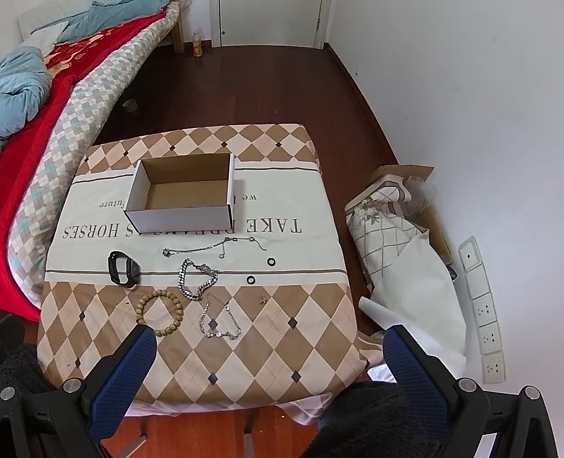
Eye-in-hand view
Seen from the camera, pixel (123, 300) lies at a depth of 37.3 centimetres.
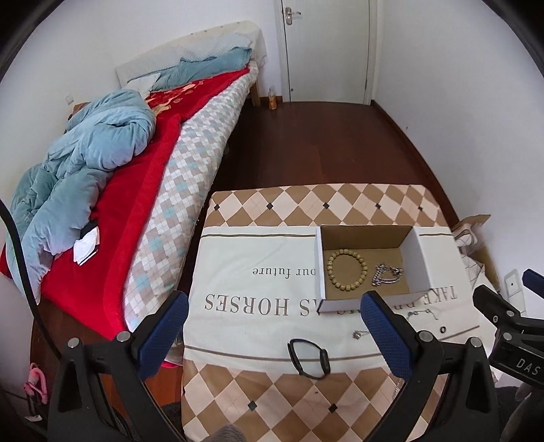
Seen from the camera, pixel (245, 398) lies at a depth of 23.4 centimetres.
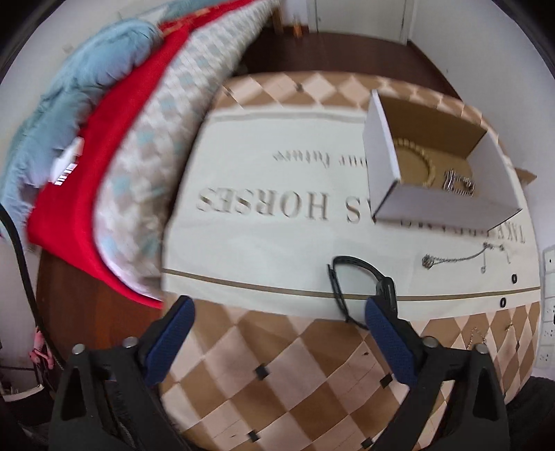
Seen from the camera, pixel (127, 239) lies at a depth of 23.7 centimetres.
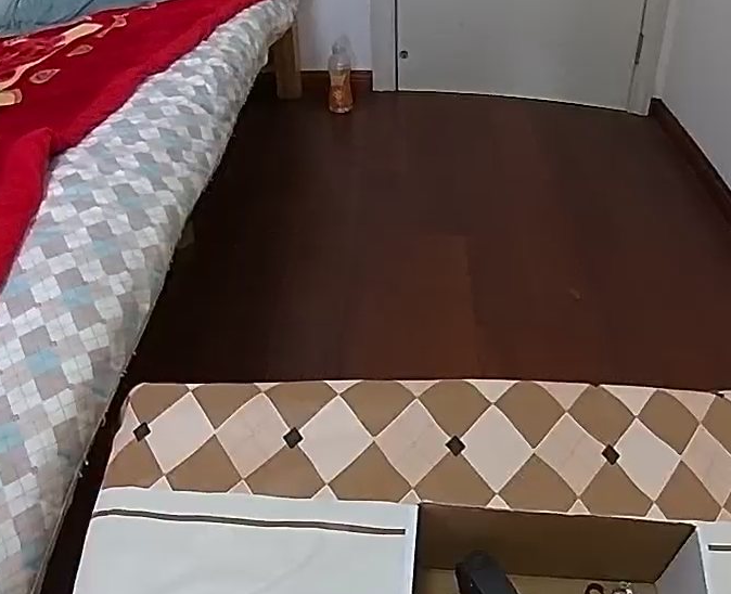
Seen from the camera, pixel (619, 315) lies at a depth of 128.9 centimetres.
